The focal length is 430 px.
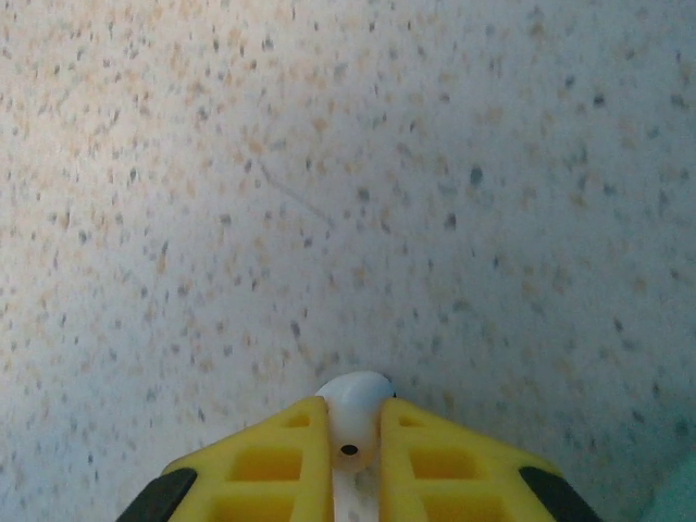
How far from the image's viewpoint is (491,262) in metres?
0.10

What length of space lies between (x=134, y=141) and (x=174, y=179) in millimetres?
20

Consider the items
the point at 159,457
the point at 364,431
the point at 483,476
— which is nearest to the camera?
the point at 483,476

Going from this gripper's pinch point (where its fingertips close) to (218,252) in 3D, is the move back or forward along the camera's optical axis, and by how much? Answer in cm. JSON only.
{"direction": "forward", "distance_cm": 2.4}

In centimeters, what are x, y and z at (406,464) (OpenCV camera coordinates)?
(0.9, 3.0, 6.4)

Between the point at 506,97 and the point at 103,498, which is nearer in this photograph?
the point at 506,97

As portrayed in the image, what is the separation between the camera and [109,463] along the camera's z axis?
0.12m

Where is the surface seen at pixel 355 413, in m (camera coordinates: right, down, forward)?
(0.001, 0.032, 0.092)

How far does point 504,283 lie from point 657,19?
0.06m

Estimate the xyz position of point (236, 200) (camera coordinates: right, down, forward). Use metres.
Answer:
(-0.031, -0.018, 0.116)

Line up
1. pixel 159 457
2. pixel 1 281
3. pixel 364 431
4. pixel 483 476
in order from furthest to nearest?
pixel 1 281
pixel 159 457
pixel 364 431
pixel 483 476

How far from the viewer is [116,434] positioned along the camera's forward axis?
12.2 centimetres

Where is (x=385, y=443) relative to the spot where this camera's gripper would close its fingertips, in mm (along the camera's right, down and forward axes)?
(5, -5, -22)

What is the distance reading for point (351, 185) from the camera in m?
0.11

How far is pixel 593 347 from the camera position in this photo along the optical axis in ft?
0.29

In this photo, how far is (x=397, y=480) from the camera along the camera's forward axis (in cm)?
6.0

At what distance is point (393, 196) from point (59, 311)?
110 millimetres

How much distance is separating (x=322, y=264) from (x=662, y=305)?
74mm

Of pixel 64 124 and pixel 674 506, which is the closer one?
pixel 674 506

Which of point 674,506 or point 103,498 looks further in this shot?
point 103,498

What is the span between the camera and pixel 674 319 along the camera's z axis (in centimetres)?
8.5

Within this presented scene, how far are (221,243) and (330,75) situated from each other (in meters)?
0.05

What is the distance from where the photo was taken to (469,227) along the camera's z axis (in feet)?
0.32

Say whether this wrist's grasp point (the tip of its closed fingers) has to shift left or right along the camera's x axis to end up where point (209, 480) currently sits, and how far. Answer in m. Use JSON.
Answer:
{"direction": "left", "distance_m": 0.021}

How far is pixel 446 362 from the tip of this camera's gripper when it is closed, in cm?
2.4

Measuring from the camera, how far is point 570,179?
9.2cm
